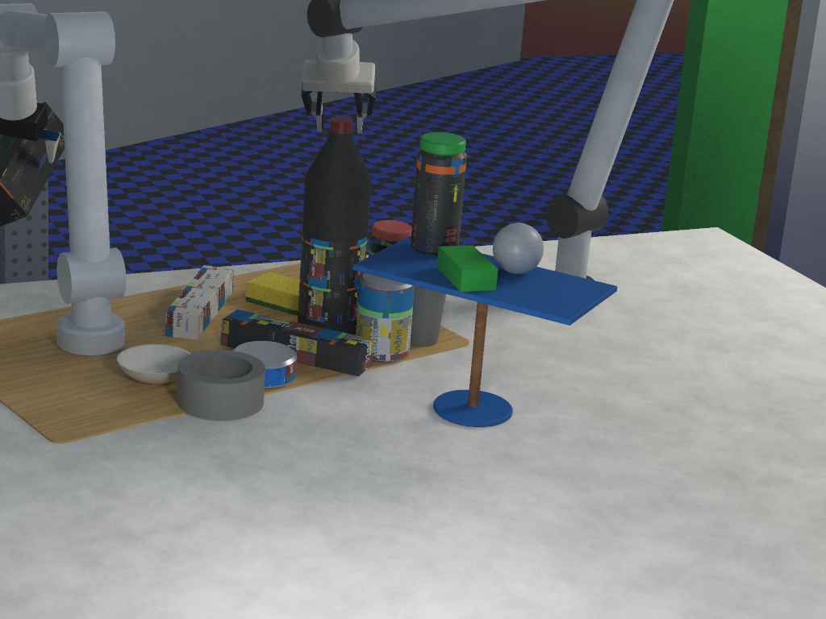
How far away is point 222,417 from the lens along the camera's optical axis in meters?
2.078

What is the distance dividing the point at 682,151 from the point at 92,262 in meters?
2.288

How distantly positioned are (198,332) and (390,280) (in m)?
0.274

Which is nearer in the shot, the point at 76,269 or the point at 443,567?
the point at 443,567

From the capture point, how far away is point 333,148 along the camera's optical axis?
223.4 cm

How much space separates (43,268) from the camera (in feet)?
14.238

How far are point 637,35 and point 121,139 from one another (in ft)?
12.018

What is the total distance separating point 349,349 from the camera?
222.7 centimetres

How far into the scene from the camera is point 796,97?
11.515ft

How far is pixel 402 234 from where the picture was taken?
2.368 metres

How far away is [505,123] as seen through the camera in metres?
6.433

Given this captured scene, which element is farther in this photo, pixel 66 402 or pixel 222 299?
pixel 222 299

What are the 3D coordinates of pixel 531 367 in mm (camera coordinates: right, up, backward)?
(160, -78, -2315)

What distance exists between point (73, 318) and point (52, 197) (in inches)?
120.18

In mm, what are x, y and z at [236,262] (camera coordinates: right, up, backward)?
(-494, 132, -4782)

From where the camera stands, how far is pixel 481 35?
719.5cm

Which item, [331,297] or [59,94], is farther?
[59,94]
